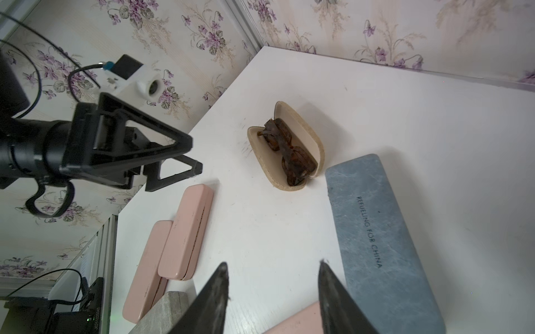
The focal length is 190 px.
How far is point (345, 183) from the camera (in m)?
0.22
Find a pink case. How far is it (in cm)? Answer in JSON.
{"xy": [177, 266], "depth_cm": 31.8}
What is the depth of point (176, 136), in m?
0.19
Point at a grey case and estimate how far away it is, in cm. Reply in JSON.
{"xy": [389, 289], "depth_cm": 16.1}
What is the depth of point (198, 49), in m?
0.58
